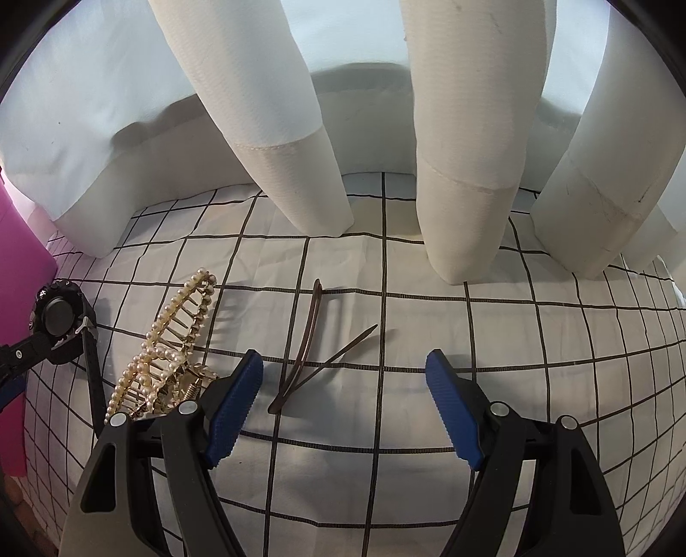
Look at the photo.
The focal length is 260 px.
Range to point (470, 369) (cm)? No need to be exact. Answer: 12 cm
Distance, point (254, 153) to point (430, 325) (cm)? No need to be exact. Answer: 12 cm
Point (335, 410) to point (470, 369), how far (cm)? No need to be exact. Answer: 7 cm
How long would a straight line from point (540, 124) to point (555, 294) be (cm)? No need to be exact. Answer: 13 cm
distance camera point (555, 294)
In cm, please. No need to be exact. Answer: 13 cm
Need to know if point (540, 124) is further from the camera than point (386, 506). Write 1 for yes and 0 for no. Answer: 1
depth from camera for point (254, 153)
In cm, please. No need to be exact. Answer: 11 cm
